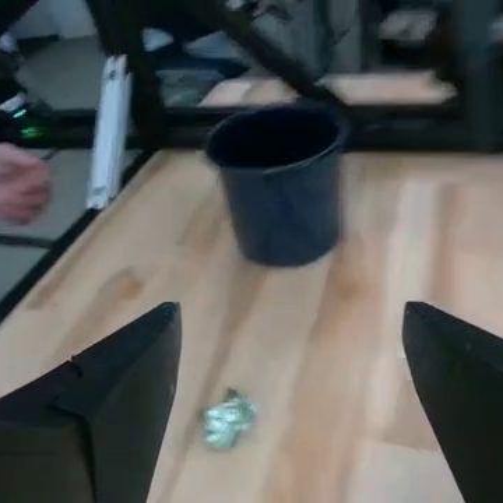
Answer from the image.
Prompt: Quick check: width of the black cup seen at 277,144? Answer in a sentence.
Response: Edge to edge, the black cup seen at 277,144 spans 7.8 cm.

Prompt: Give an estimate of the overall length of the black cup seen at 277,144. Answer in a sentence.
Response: The object referred to as the black cup seen at 277,144 is roughly 11.8 cm long.

